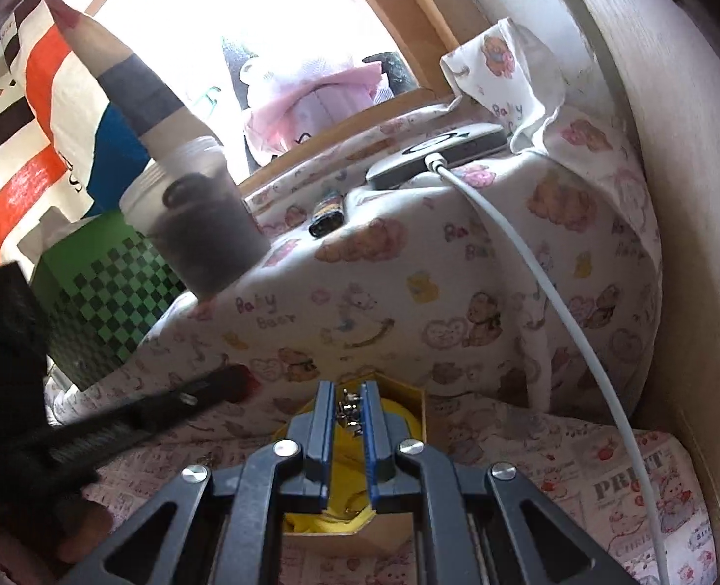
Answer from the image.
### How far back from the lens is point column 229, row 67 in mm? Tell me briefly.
458mm from the camera.

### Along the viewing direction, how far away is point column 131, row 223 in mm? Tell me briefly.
Around 177mm.

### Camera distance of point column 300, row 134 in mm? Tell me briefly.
Point column 300, row 134 sits about 313mm away.

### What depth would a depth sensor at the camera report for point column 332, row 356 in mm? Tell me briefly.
197mm, roughly.

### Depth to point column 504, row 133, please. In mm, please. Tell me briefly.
About 152mm from the camera.

